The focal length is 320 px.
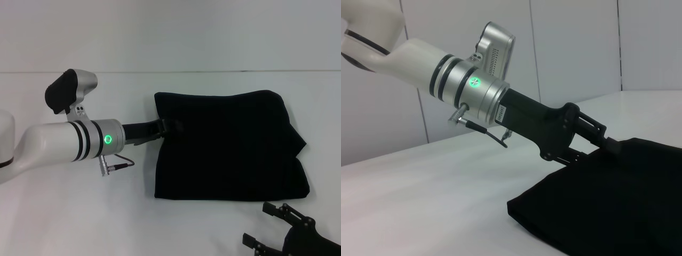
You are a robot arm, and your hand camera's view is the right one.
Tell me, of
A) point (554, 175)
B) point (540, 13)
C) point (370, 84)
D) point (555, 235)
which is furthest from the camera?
point (540, 13)

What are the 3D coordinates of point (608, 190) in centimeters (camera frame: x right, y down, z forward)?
(11.8, 7.9, 40.9)

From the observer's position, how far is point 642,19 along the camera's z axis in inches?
44.76

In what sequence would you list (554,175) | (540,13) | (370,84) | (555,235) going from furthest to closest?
(540,13) > (370,84) > (554,175) > (555,235)

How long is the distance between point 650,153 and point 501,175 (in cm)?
23.6

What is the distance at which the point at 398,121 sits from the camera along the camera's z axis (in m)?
0.85

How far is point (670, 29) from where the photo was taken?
1.07 m

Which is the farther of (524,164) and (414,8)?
(414,8)

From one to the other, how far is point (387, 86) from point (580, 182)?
23.07 inches

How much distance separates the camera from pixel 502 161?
0.61 m

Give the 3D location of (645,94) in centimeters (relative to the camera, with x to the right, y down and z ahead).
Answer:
(45.0, -11.8, 112.2)

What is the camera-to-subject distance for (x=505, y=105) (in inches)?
16.47

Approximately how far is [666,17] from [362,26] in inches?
38.54

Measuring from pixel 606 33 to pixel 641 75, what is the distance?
20.6 cm

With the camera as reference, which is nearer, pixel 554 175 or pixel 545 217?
pixel 545 217

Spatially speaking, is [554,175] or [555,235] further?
[554,175]

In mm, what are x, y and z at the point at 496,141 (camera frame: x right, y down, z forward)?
(-46, 32, 768)

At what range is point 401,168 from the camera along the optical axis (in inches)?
25.04

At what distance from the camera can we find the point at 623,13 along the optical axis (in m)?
1.19

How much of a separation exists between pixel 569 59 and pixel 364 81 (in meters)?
0.67

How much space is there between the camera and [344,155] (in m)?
0.79

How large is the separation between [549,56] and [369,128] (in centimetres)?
60.9

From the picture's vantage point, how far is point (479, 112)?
1.390ft
